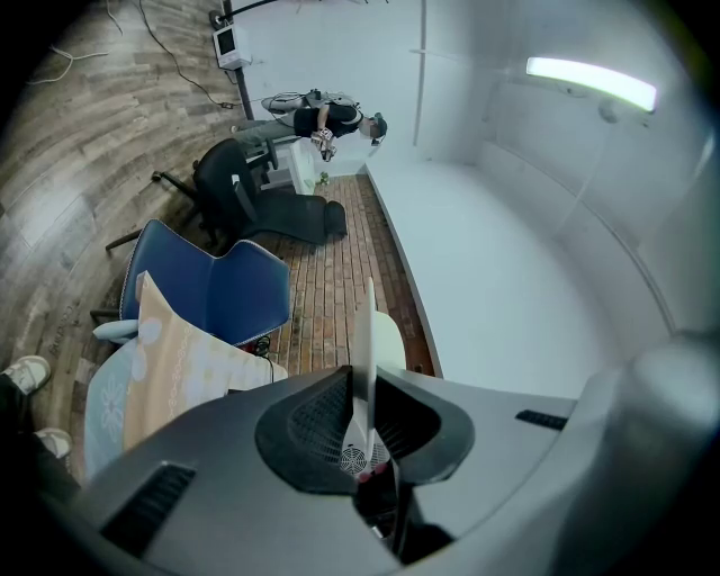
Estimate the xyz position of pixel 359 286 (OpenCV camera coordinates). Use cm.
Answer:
(0.0, 1.2, 101.1)

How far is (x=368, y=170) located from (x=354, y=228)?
1.038m

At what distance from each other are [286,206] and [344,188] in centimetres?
96.7

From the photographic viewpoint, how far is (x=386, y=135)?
176.0 cm

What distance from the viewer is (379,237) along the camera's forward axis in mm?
1264

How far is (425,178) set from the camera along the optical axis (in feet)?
5.437

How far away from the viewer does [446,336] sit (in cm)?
67.4

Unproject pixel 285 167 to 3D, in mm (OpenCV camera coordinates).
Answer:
(-948, -1504, 1818)

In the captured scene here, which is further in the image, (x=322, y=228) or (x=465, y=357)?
(x=322, y=228)

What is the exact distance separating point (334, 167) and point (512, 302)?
2.437 m

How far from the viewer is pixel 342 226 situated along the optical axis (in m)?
1.173

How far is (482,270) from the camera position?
0.880 metres

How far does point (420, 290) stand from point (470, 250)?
1.706 feet

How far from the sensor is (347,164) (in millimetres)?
2032

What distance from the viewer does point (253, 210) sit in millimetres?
799

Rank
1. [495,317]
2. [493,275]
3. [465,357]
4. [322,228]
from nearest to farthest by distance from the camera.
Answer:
1. [465,357]
2. [495,317]
3. [493,275]
4. [322,228]

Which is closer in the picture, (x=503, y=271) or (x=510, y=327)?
(x=510, y=327)
